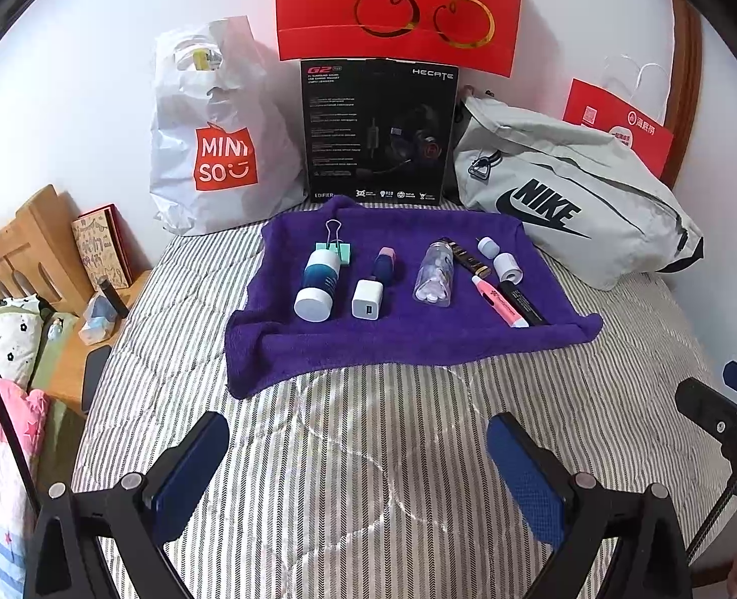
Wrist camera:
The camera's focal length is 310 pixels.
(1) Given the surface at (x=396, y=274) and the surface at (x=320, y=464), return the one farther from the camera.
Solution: the surface at (x=396, y=274)
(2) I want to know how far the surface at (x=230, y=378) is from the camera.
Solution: 9.2 inches
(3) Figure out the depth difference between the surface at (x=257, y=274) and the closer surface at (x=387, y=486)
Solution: 4.2 inches
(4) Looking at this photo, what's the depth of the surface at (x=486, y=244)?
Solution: 14.8 inches
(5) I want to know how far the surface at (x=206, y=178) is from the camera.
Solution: 13.5 inches
